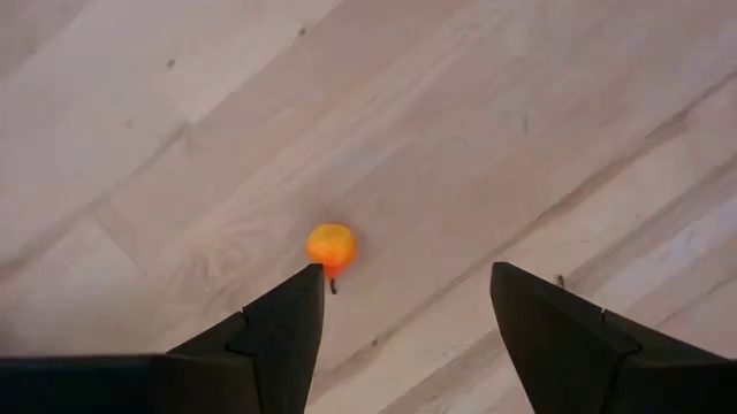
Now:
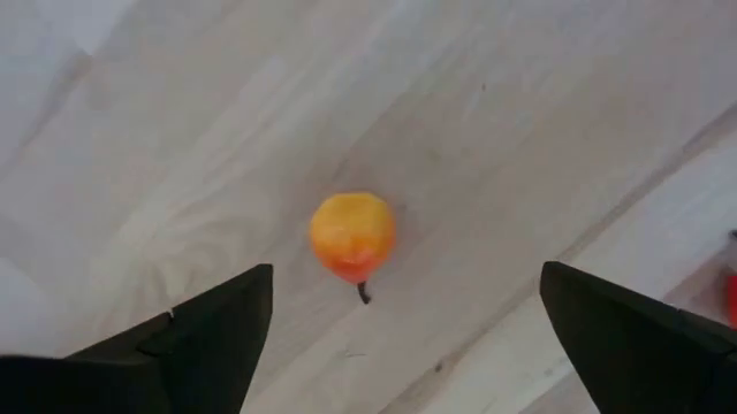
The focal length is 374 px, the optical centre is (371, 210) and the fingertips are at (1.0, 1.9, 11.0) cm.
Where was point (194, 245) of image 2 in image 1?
[230, 244]
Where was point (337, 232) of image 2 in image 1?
[323, 246]
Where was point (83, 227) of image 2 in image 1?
[163, 226]
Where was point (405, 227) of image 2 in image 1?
[365, 247]
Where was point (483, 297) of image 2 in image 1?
[409, 297]
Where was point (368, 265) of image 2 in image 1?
[338, 268]
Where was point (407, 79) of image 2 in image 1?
[380, 158]
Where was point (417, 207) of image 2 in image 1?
[374, 236]
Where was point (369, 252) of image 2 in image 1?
[340, 260]
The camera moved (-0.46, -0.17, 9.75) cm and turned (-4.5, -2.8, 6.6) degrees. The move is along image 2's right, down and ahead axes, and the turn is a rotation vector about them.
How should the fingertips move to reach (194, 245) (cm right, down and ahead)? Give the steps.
In image 1: (230, 244)
Lens distortion: small
With the camera's turn undone = (230, 244) rotated by (4.5, 2.8, -6.6) degrees = (254, 229)
Disparity in x = 254 - 194 = 60 px
Pixels from centre = 254 - 371 = -117 px
Depth = (focal length * move right - pixels from centre * move ahead) / disparity = (374 * (-0.46) - (-117) * 9.75) / 60 = (-172.04 - (-1140.75)) / 60 = 968.71 / 60 = 16.1 cm
Right of the camera = (x - centre x) * depth / focal length = (194 - 371) * 16.1 / 374 = -7.6 cm
Down from the camera = (y - centre y) * depth / focal length = (245 - 210) * 16.1 / 374 = 1.5 cm
Offset = (right, down, depth) - fingertips = (-7.6, 1.5, 16.1) - (1.0, 1.9, 11.0) = (-8.6, -0.4, 5.1) cm
Would closing now pinch that exact spot? no
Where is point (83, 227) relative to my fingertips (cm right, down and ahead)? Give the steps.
In image 1: (163, 226)
Lens distortion: small
With the camera's turn undone = (163, 226) rotated by (4.5, 2.8, -6.6) degrees = (188, 219)
Disparity in x = 188 - 83 = 105 px
Pixels from centre = 188 - 371 = -183 px
Depth = (focal length * move right - pixels from centre * move ahead) / disparity = (374 * (-0.46) - (-183) * 9.75) / 105 = (-172.04 - (-1784.25)) / 105 = 1612.21 / 105 = 15.4 cm
Right of the camera ≈ -12.1 cm
Down from the camera ≈ 0.7 cm
Offset = (right, down, depth) - fingertips = (-12.1, 0.7, 15.4) - (1.0, 1.9, 11.0) = (-13.1, -1.2, 4.4) cm
Would closing now pinch that exact spot? no
